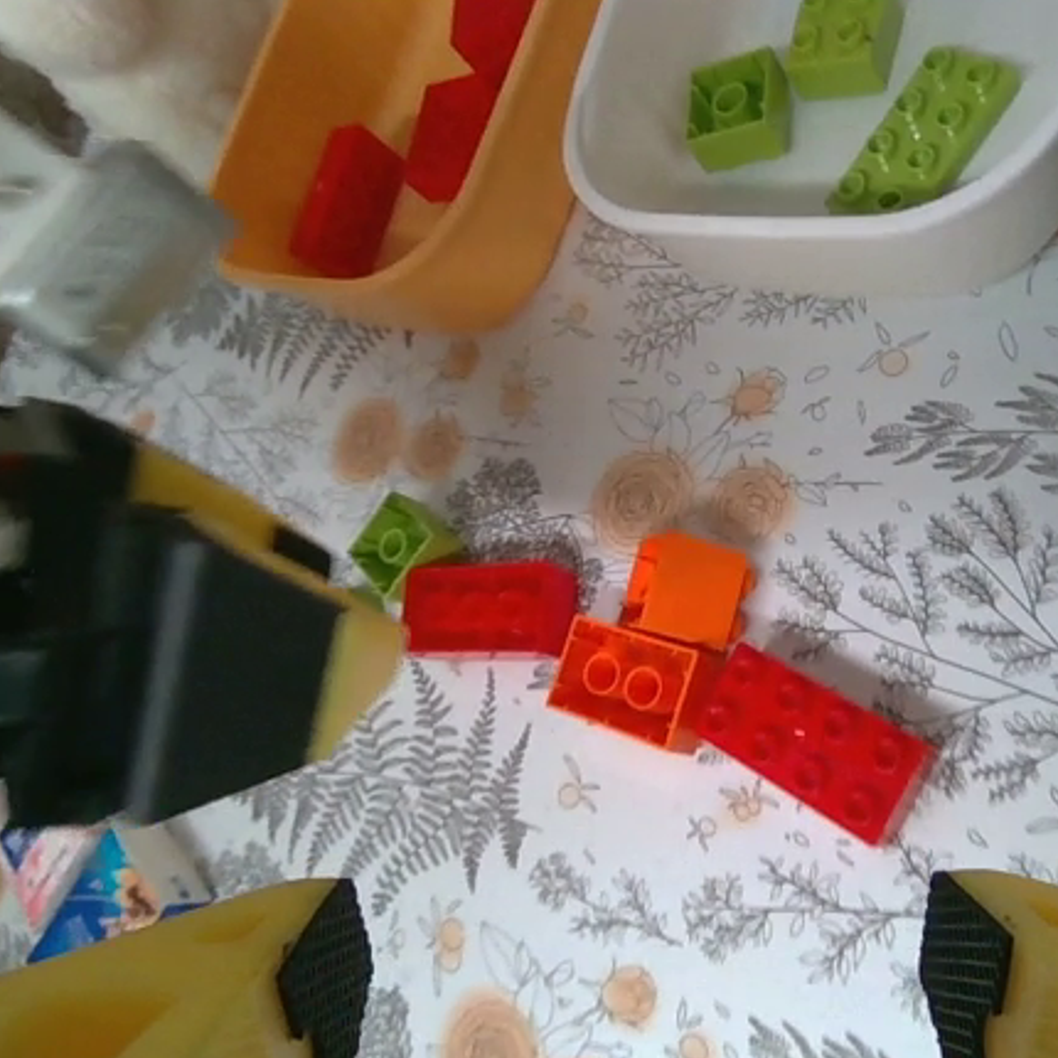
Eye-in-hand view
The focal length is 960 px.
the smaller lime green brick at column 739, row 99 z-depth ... 34.3 centimetres
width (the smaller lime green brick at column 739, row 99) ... 3.6 centimetres
